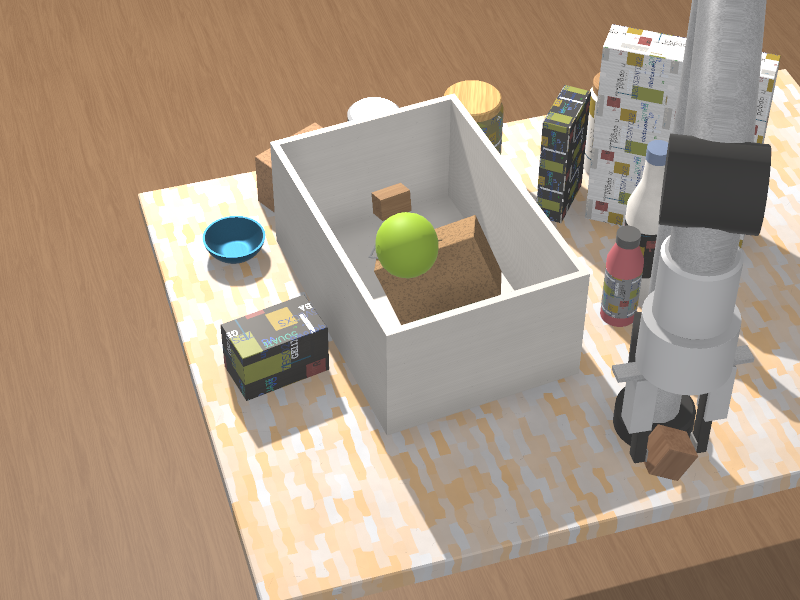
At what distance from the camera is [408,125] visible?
2.197 meters

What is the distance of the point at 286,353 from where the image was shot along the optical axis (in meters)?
2.018

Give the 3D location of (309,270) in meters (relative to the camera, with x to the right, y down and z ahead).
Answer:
(-0.116, -0.038, 2.127)

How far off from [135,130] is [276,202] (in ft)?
4.365

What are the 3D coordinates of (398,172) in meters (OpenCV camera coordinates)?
(-0.002, -0.172, 2.246)

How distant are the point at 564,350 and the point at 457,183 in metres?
0.342

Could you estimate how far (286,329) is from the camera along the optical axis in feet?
6.632

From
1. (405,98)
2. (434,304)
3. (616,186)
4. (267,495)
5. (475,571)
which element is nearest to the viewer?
(267,495)

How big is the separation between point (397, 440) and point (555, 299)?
9.98 inches

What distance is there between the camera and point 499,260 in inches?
86.48

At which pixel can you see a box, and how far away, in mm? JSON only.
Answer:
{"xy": [563, 152], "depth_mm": 2192}

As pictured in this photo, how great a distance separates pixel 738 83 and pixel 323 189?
947 millimetres

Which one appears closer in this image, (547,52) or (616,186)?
(616,186)

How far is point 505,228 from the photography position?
2.144 meters

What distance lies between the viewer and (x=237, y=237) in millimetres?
2245

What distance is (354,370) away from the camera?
2057mm

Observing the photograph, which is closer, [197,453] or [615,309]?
[615,309]

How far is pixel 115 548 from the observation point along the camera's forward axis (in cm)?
267.1
